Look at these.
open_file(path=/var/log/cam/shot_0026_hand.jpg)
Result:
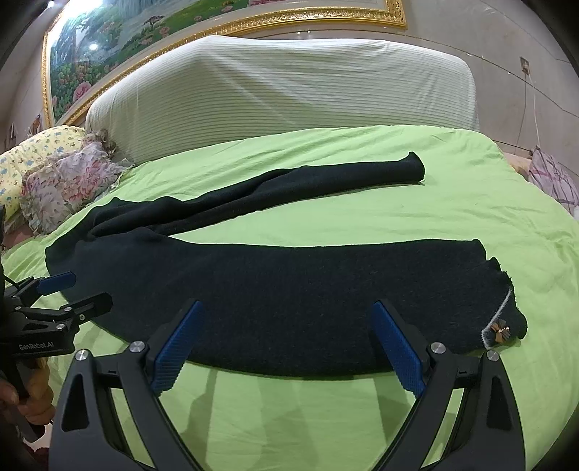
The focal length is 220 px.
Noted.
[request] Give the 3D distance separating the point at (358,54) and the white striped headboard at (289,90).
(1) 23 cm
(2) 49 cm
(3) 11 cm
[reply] (1)
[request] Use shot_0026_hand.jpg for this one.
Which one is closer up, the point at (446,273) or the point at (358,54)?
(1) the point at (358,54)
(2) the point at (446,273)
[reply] (2)
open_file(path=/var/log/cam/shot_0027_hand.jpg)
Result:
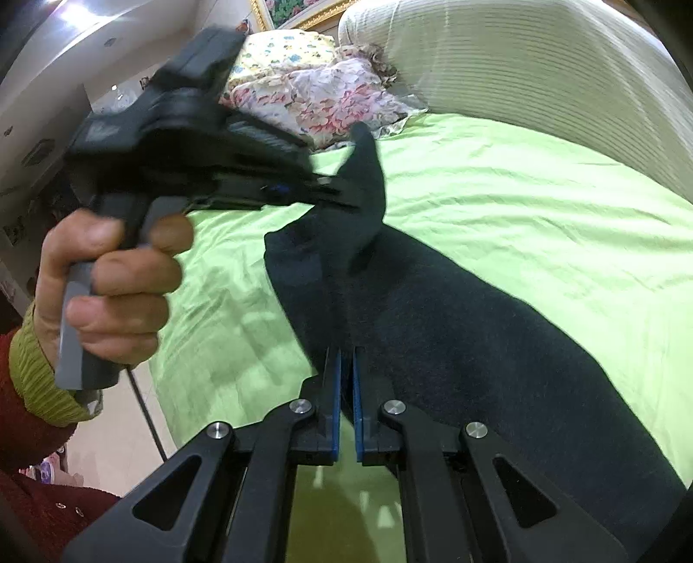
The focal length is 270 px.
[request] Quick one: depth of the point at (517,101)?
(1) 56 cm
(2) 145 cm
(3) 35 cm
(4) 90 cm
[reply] (3)
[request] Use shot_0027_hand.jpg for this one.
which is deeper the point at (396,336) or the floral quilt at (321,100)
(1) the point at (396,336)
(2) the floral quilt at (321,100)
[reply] (2)
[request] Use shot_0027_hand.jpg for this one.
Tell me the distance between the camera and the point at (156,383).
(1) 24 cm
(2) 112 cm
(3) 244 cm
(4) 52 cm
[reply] (1)
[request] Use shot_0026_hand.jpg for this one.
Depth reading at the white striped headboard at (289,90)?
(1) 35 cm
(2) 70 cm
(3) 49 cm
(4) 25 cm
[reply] (3)
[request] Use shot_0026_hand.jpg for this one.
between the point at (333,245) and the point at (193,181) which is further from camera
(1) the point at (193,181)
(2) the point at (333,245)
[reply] (1)
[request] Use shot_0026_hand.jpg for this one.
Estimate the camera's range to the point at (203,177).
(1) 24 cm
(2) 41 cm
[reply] (2)
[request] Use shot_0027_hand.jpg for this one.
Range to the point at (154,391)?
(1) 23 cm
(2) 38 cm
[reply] (1)
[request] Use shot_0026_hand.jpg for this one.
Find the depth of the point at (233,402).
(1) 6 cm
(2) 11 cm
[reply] (2)
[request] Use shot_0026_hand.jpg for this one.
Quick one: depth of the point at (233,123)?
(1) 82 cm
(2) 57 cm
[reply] (2)
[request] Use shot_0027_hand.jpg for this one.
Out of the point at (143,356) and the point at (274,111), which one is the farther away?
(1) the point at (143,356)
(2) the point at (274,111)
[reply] (2)
